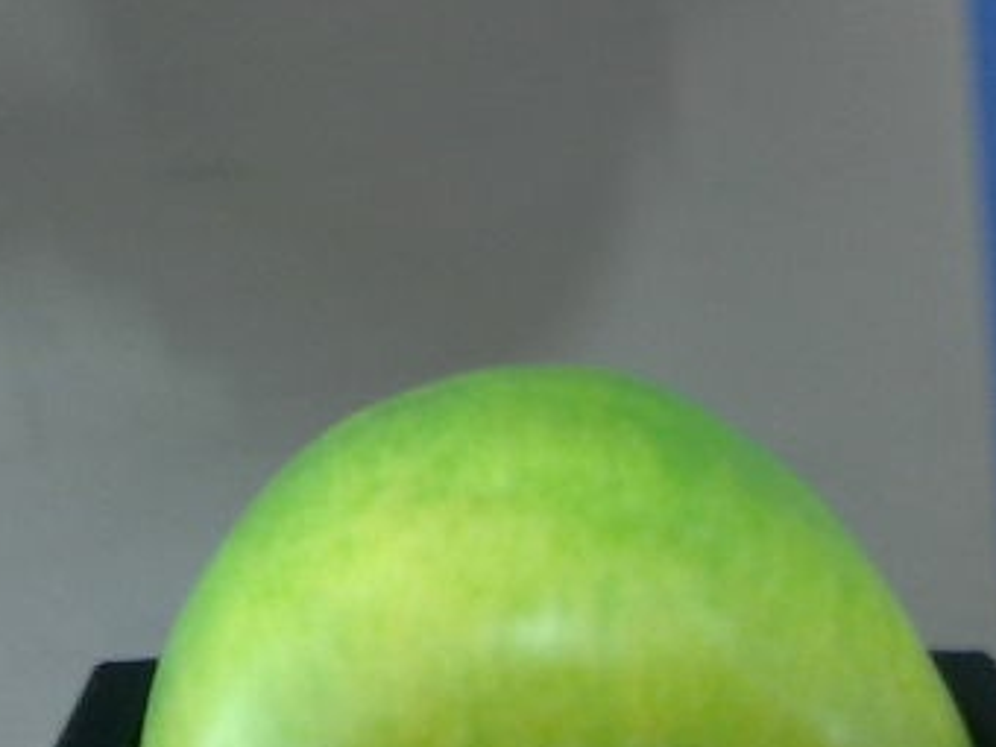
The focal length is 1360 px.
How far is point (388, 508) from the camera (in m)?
0.13
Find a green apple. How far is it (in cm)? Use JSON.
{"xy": [534, 643], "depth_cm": 11.6}
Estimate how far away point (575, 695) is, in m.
0.11
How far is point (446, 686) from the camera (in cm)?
11.5
